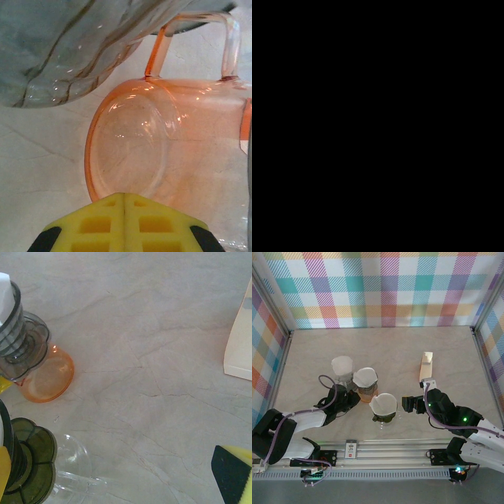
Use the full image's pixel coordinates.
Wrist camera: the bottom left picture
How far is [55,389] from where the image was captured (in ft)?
1.128

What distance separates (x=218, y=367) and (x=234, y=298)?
0.139 metres

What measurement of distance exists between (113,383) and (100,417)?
0.059 meters

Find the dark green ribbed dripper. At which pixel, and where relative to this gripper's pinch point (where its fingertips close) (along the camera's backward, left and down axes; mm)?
(28, 454), offset (-104, 89, 41)

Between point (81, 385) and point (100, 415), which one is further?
point (81, 385)

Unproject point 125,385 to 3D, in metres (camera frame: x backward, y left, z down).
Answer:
(-0.325, 0.001, 0.011)

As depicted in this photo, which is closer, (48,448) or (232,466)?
(232,466)

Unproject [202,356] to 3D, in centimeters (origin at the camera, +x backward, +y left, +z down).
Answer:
(-32.4, -11.6, -3.3)

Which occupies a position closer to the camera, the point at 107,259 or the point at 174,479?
the point at 174,479

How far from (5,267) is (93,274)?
0.309 metres

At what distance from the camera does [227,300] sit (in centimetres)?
36.4

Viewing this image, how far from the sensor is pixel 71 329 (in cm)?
40.5

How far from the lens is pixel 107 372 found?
0.343 m

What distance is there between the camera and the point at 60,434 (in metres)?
0.307

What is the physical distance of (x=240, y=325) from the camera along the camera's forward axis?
0.312 metres

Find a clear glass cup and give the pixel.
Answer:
[73, 462]

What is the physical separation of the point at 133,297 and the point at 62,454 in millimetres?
315

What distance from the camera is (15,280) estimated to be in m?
0.531

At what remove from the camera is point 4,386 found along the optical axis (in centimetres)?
30.5
